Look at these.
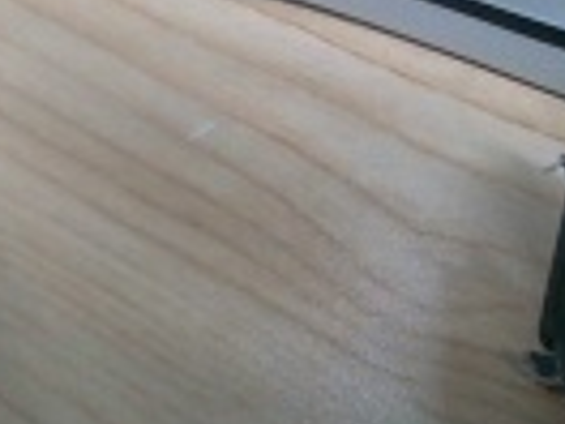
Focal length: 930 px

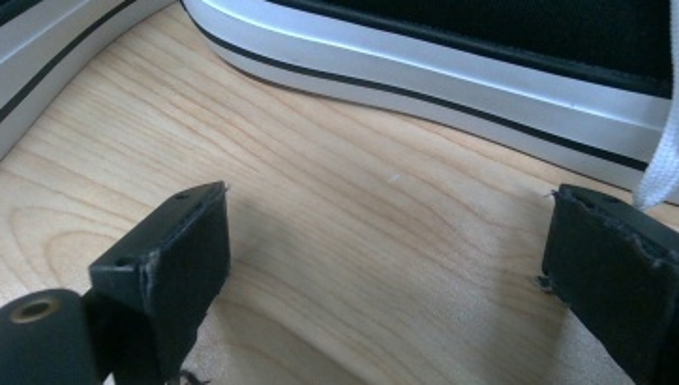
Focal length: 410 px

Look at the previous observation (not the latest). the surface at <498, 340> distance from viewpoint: 0.111 m
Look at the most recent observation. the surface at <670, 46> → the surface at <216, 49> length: 0.115 m
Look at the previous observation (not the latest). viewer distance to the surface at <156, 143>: 0.113 m
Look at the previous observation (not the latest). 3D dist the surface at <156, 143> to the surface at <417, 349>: 0.038 m
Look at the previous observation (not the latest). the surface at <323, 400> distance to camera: 0.105 m
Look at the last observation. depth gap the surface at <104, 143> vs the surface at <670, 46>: 0.040 m
